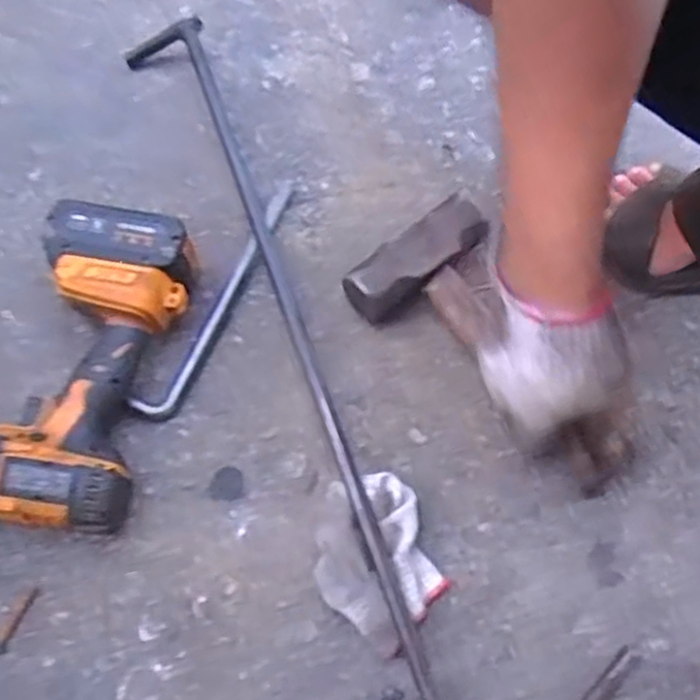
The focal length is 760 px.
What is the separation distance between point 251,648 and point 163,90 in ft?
1.615

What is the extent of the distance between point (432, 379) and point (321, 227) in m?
0.163

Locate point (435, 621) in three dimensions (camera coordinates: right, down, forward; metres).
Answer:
(0.062, 0.199, 0.554)

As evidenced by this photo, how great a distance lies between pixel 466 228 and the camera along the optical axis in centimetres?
61.2

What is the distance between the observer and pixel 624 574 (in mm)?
581

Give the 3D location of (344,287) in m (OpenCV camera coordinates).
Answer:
(-0.005, -0.050, 0.617)

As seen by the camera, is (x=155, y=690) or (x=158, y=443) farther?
(x=158, y=443)

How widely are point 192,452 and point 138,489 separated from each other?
0.049 meters

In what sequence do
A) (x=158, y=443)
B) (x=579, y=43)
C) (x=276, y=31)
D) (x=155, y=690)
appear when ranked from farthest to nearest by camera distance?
(x=276, y=31), (x=158, y=443), (x=155, y=690), (x=579, y=43)

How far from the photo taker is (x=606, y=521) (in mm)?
593

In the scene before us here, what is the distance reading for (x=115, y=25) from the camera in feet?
2.369

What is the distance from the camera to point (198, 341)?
61.0 centimetres

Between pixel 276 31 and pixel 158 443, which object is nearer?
pixel 158 443

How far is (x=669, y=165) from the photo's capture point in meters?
0.653

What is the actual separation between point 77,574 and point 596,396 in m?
0.384

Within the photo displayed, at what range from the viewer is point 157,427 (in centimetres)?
58.4

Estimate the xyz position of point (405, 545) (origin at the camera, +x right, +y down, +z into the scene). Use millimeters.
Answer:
(40, 141, 545)

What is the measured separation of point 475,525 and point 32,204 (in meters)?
0.455

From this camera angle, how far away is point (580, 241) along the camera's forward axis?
389 millimetres

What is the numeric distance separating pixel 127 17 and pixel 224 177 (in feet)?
0.667

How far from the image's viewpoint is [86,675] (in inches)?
20.73

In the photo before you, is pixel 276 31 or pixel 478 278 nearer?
pixel 478 278

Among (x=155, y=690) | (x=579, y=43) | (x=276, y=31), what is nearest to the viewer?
(x=579, y=43)
